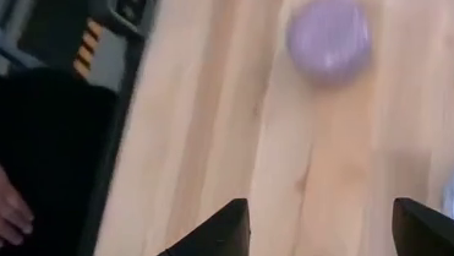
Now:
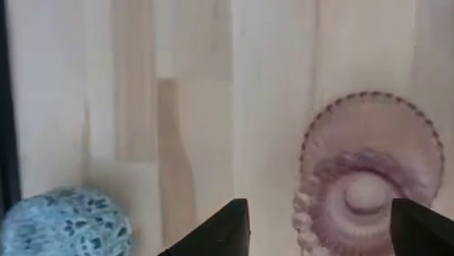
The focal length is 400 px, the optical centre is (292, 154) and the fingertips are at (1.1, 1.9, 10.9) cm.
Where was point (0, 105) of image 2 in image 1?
[90, 235]
